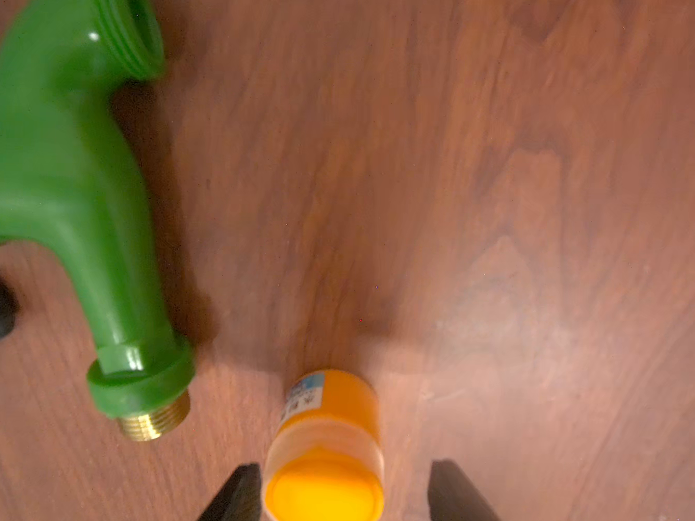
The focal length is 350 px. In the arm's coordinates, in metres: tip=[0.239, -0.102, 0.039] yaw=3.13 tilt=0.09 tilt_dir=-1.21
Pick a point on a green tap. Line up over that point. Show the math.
Green tap: at (35, 171)
Where the gripper would land: (349, 471)
Offset right in the image ≈ -0.066 m
Offset up in the image ≈ 0.074 m
Image right, in the arm's axes = (cos(yaw), sin(yaw)) = (cos(3.13), sin(3.13)) = (-1.000, 0.012)
Image up, in the arm's axes = (-sin(yaw), cos(yaw)) = (-0.012, -1.000)
Move = offset right * image right + offset up * image up = -0.066 * (-1.000, 0.012) + 0.074 * (-0.012, -1.000) = (0.065, -0.075) m
Target = tip + move = (0.239, -0.102) + (0.065, -0.075) = (0.304, -0.177) m
Distance to move = sqrt(0.065^2 + (-0.075)^2) = 0.099 m
Lined up already (within 0.02 m)? 0.099 >= 0.02, so no
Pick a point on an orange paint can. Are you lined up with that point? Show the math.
Orange paint can: at (324, 490)
Where the gripper would land: (349, 471)
Offset right in the image ≈ -0.006 m
Offset up in the image ≈ 0.005 m (as if seen from straight overhead; perspective puts the point's pixel below the landing spot)
Image right, in the arm's axes = (cos(yaw), sin(yaw)) = (cos(3.13), sin(3.13)) = (-1.000, 0.012)
Image up, in the arm's axes = (-sin(yaw), cos(yaw)) = (-0.012, -1.000)
Move = offset right * image right + offset up * image up = -0.006 * (-1.000, 0.012) + 0.005 * (-0.012, -1.000) = (0.006, -0.005) m
Target = tip + move = (0.239, -0.102) + (0.006, -0.005) = (0.245, -0.107) m
Distance to move = sqrt(0.006^2 + (-0.005)^2) = 0.008 m
Lined up (within 0.02 m)? 0.008 < 0.02, so yes
